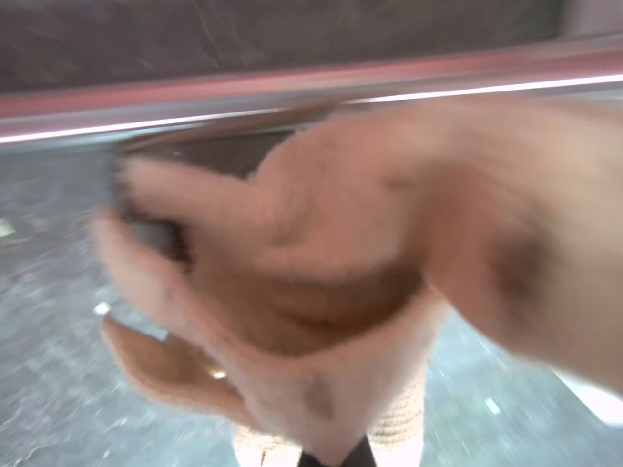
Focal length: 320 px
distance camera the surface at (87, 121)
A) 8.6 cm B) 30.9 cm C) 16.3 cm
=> A
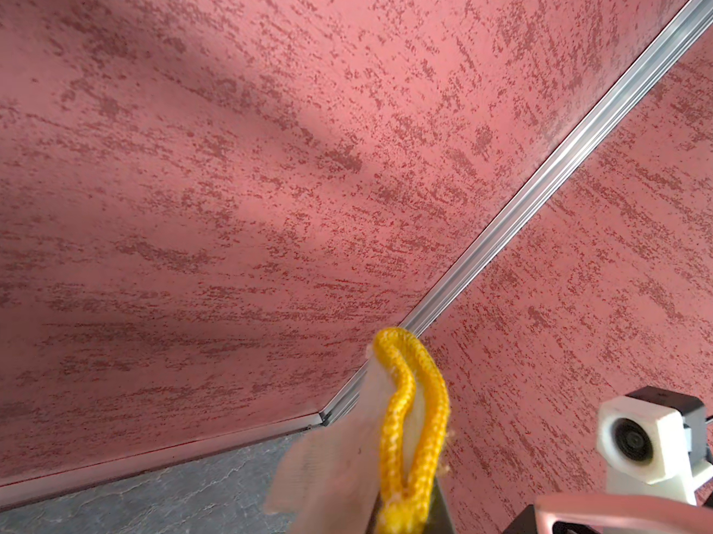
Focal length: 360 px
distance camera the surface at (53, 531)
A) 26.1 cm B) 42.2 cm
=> B
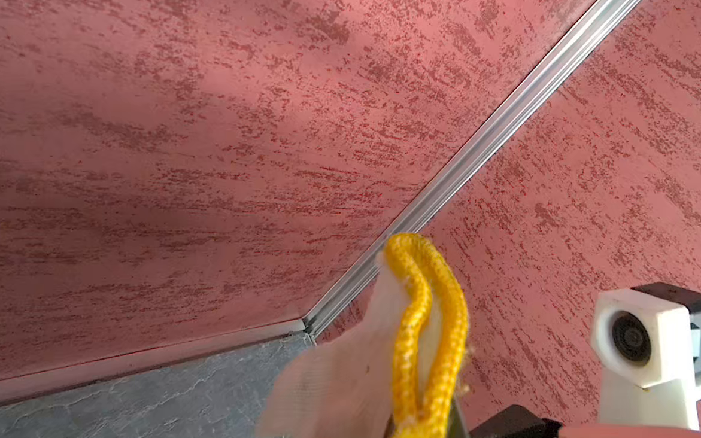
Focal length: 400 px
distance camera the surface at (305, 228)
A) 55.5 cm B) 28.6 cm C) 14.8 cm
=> A
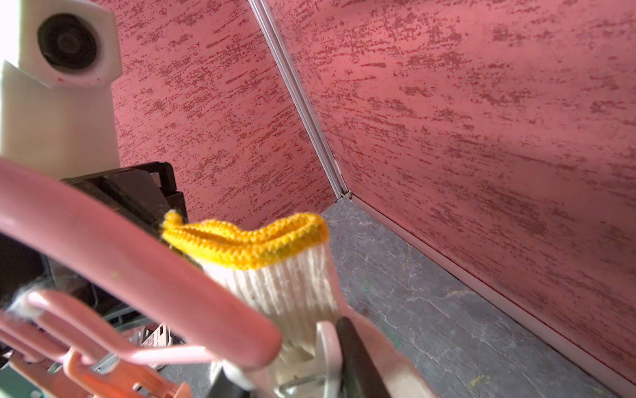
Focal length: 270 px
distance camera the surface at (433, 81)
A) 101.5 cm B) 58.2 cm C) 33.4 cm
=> C
